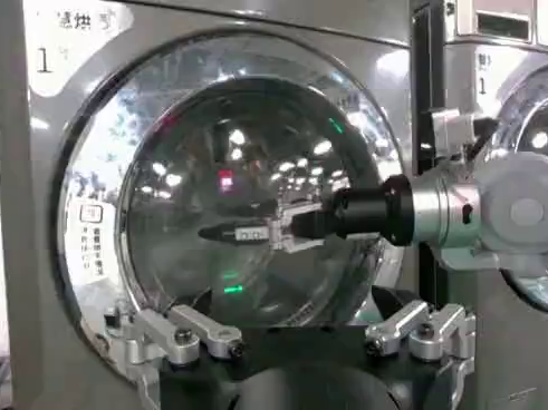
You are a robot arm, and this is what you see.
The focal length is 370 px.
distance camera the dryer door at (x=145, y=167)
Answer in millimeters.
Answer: 531mm
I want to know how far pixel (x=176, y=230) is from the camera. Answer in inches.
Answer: 22.2in
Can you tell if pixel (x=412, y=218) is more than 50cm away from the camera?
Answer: nope
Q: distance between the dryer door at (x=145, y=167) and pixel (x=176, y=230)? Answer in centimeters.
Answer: 10.5cm
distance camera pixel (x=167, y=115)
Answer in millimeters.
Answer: 527mm
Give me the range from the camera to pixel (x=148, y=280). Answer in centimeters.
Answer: 54.4cm
